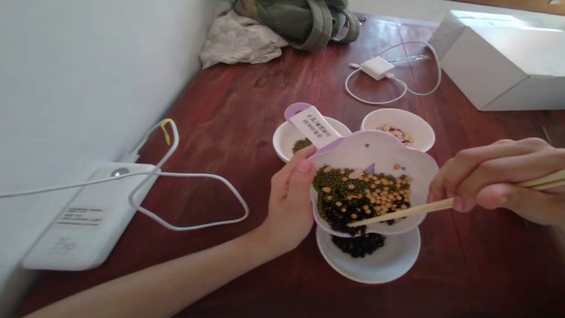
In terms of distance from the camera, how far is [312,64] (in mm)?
496

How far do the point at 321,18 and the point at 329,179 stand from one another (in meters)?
0.483

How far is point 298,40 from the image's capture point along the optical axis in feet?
1.632

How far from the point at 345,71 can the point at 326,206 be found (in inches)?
16.70

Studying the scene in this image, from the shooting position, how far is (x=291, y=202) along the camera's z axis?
0.231m

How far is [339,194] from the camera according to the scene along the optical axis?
0.259 metres

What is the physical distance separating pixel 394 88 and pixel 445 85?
0.463 ft

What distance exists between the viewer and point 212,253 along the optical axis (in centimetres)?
26.2

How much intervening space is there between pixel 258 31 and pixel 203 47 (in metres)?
0.132

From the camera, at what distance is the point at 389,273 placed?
24.3cm

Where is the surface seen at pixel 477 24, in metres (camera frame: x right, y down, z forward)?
(0.451, -0.412, 0.389)

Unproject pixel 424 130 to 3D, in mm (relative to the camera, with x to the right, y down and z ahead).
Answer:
(235, -60, 333)

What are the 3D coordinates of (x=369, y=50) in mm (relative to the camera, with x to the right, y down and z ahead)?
(232, -389, 528)

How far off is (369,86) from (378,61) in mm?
82

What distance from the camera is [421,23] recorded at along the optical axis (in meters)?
0.642

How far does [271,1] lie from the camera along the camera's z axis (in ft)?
1.544

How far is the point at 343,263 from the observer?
269mm

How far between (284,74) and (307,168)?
1.213 ft
